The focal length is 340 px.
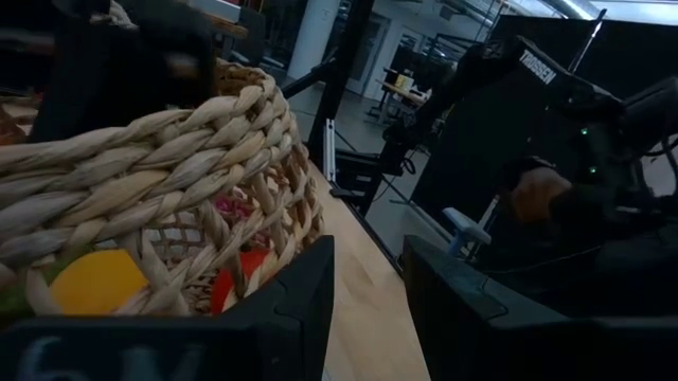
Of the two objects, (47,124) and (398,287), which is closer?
(47,124)

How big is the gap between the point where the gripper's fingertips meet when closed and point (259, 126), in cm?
5.7

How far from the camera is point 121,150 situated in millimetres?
85

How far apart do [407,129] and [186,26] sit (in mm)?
704

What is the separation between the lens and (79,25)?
138mm

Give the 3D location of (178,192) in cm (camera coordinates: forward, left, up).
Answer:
(9.2, 4.4, 0.1)

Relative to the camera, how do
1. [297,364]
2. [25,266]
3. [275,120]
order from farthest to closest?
[275,120] → [25,266] → [297,364]

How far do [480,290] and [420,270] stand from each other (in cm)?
2.1

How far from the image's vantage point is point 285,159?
0.462 ft

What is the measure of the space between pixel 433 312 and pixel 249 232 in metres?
0.064

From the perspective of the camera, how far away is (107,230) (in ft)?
0.266

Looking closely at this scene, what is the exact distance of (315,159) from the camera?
86.5cm

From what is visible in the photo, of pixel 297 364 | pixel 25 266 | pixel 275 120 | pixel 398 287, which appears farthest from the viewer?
pixel 398 287

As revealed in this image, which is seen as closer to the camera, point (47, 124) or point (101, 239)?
point (101, 239)

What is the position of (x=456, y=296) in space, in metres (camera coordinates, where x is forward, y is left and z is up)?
(0.070, -0.023, -0.021)

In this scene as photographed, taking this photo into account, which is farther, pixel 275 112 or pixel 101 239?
pixel 275 112

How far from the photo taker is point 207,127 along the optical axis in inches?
4.02

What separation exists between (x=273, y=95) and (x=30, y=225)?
3.22 inches

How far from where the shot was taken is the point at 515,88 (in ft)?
7.937

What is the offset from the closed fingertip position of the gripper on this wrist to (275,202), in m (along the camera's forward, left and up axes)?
(0.018, 0.035, 0.016)

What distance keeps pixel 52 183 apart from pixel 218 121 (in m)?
0.043

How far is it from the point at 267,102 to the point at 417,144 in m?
0.750

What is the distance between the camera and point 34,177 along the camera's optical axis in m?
0.076

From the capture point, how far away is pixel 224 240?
0.349ft

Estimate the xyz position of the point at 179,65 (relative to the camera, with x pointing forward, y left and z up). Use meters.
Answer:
(0.159, 0.076, 0.060)

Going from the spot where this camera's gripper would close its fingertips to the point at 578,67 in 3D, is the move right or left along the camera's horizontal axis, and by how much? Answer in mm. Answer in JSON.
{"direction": "right", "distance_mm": 1472}

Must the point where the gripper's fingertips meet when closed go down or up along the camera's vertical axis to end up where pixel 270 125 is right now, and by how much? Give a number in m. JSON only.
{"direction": "up", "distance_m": 0.044}
